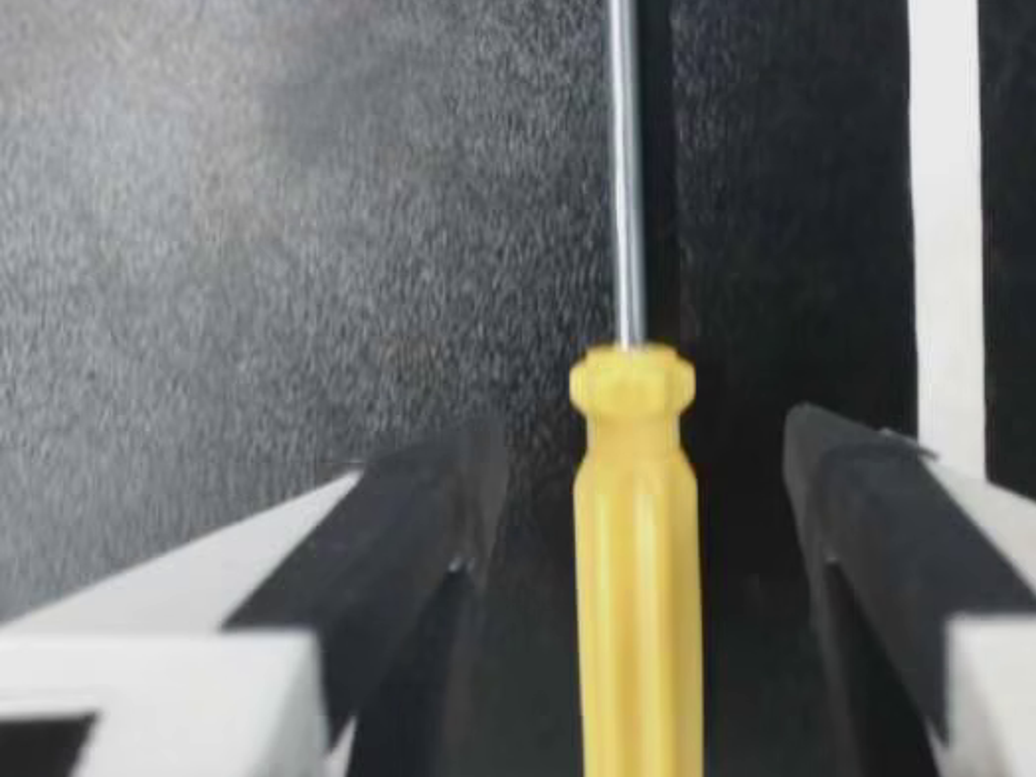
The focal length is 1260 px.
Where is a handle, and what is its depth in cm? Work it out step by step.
Pixel: (637, 588)
Edges: (578, 584), (699, 580)
Span in the image = √((699 − 578)² + (584 − 580)²) = 121 px
Physical span ≈ 1.7 cm
Distance from the camera = focal length × physical span / span in the image = 1260 × 1.7 / 121 = 17.7 cm
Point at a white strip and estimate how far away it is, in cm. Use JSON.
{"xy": [944, 176], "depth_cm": 17.2}
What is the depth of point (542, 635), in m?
0.191
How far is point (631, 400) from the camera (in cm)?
16.8
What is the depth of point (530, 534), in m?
0.188
